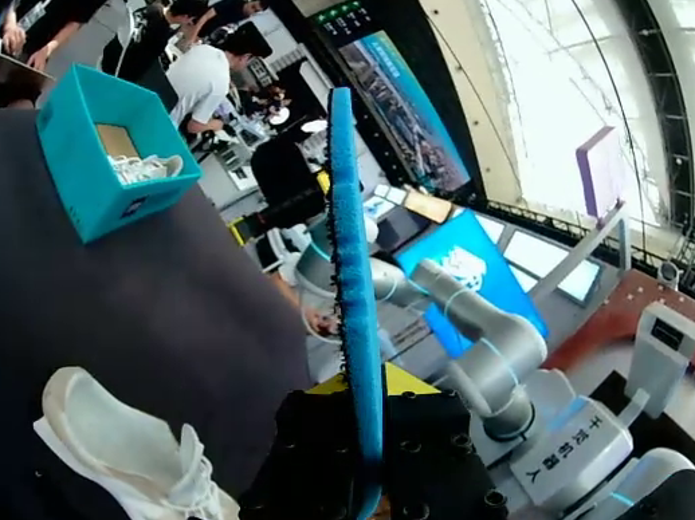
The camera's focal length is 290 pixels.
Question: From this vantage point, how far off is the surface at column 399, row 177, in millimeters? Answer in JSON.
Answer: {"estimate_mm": 6889}

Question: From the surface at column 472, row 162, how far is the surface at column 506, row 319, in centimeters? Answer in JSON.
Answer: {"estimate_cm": 618.9}

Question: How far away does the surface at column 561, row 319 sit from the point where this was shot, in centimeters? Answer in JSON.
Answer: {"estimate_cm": 222.6}

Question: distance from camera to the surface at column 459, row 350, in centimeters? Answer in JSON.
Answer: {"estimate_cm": 162.9}

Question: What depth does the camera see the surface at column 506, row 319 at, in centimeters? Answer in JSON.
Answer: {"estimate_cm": 46.2}

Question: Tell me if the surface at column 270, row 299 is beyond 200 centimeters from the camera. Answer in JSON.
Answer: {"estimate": false}

